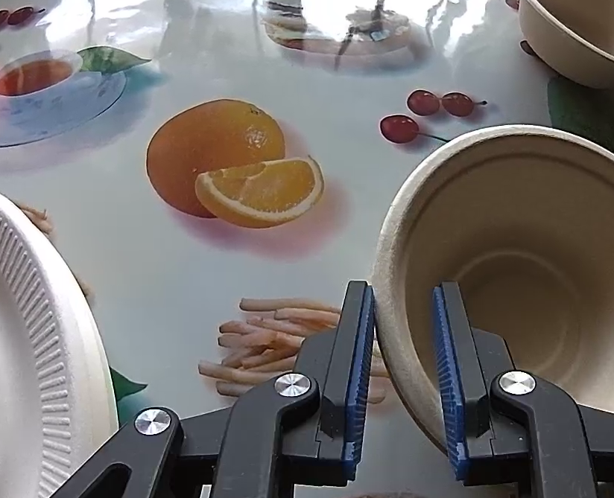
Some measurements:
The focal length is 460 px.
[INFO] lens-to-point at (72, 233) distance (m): 0.178
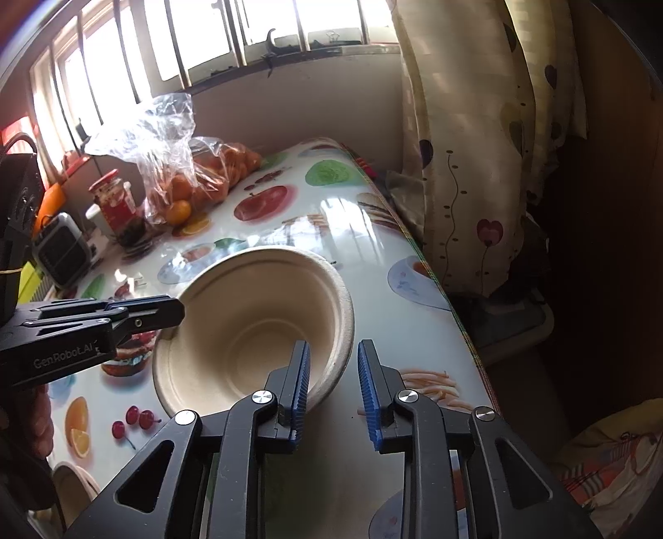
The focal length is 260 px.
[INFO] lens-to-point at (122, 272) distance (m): 0.294
